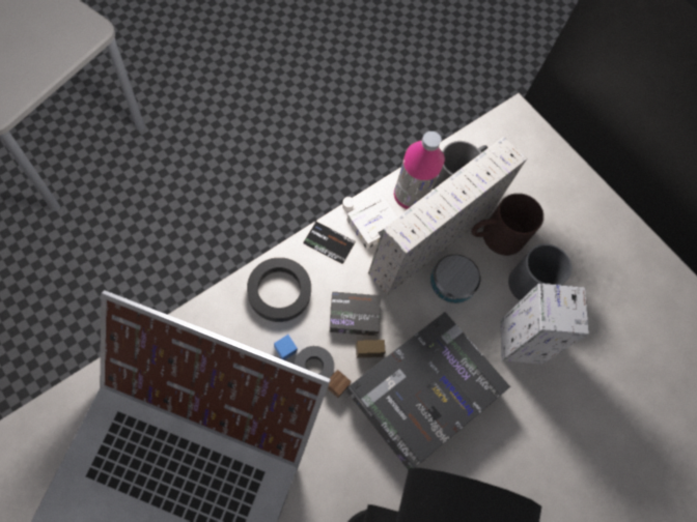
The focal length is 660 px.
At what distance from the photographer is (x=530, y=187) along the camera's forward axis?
1318 mm

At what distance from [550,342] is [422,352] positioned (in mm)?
201

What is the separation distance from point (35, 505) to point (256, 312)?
467mm

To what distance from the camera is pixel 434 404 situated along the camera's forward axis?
3.551ft

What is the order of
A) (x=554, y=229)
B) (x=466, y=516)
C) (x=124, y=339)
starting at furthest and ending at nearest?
(x=554, y=229) → (x=124, y=339) → (x=466, y=516)

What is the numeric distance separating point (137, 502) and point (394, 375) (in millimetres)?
455

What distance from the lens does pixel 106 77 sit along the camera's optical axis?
2.208m

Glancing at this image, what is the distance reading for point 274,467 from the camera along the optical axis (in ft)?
3.488

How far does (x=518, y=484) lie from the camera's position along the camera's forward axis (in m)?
1.103

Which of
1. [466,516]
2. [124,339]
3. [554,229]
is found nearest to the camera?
[466,516]

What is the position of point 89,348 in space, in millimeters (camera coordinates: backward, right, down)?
(-1859, -741, 251)

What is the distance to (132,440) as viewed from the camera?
1.055m

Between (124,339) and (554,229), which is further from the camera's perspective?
(554,229)

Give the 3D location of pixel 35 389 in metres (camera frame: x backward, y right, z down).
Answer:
(-1.801, -0.873, 0.361)

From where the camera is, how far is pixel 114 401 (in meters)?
1.077

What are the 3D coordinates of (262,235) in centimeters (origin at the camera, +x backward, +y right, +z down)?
(-204.2, -26.5, -7.9)

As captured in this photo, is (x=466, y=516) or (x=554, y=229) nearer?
(x=466, y=516)

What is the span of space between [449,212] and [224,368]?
1.391ft

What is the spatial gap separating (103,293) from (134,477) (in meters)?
0.310

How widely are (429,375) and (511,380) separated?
16.5 centimetres

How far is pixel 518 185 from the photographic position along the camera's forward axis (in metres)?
1.317

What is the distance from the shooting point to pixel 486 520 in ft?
1.406
